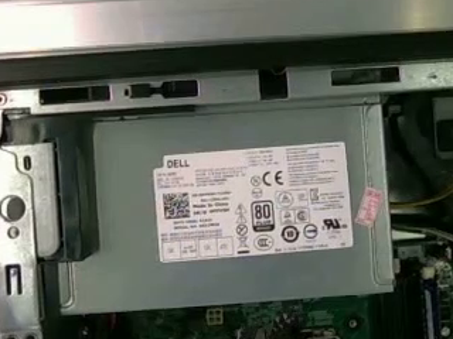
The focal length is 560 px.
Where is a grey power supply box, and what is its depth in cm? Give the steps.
Location: (227, 206)
Opposite edges: (98, 215), (383, 195)
Size in the image = sqrt((383 - 98)**2 + (215 - 195)**2) = 286 px
Actual size ~ 11.4 cm
Distance = focal length * actual size / size in the image = 560 * 11.4 / 286 = 22.3 cm
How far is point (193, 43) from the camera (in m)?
0.38
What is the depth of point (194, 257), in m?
0.22
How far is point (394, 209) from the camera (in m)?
0.37
